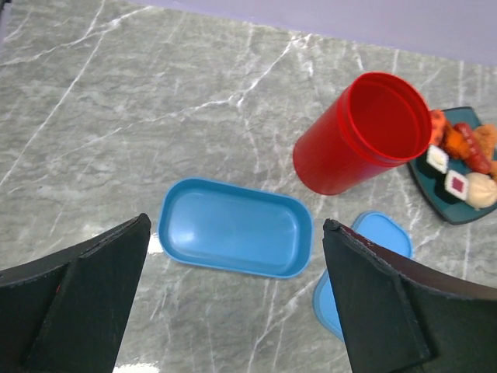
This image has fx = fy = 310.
[request] my fingertips and the tall red cup, less than 130mm apart?
[reply] no
